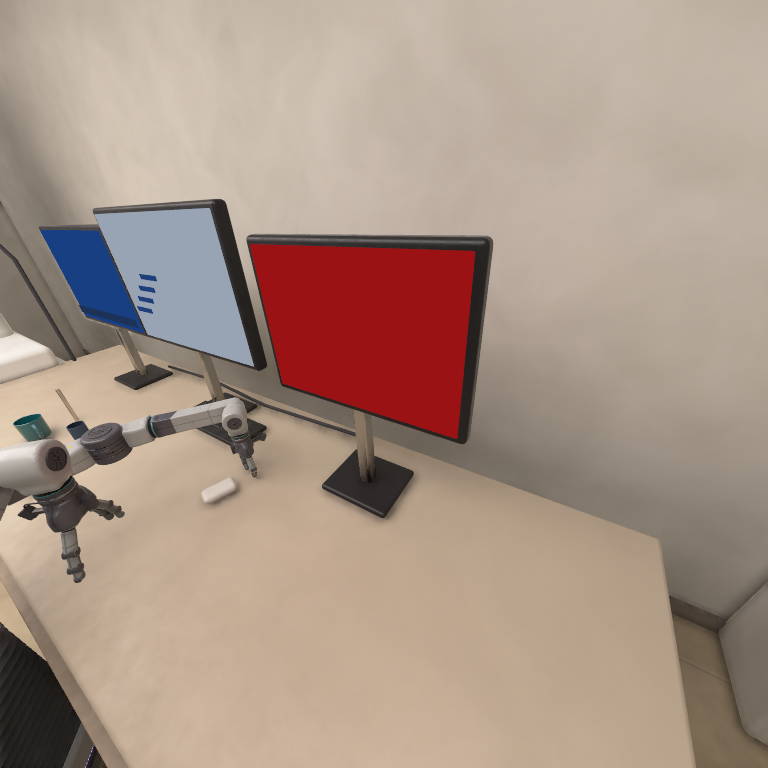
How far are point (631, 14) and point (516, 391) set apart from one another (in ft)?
3.462

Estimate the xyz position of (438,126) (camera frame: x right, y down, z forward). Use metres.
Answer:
(0.177, -0.838, 1.021)

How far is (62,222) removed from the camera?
2.781 metres

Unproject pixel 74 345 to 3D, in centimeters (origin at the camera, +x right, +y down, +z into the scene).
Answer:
(-402.1, -50.0, 407.7)

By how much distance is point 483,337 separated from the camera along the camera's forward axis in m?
1.264

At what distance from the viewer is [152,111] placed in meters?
1.635

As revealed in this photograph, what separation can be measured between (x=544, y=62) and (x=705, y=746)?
216.3 cm

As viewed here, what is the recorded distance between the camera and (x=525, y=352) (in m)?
1.205

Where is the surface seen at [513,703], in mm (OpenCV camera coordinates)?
(255, 629, 618)

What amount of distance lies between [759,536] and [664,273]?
3.238 ft

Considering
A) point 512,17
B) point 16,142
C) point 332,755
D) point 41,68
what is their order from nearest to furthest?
1. point 332,755
2. point 512,17
3. point 41,68
4. point 16,142

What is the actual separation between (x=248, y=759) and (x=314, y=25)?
1.974 meters

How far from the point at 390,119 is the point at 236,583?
1525 mm

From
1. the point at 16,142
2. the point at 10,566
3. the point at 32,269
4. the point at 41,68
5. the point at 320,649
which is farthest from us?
the point at 32,269

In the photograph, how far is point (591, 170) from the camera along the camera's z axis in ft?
2.895

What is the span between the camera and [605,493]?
129.7 centimetres

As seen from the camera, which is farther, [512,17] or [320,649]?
[512,17]

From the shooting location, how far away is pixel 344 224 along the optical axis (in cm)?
135.7

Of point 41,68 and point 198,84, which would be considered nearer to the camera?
point 198,84

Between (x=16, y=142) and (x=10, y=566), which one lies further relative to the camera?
(x=16, y=142)

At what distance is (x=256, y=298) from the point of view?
188.3 centimetres

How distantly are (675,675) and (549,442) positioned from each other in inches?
30.38

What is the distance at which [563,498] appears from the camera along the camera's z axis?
55.56 inches
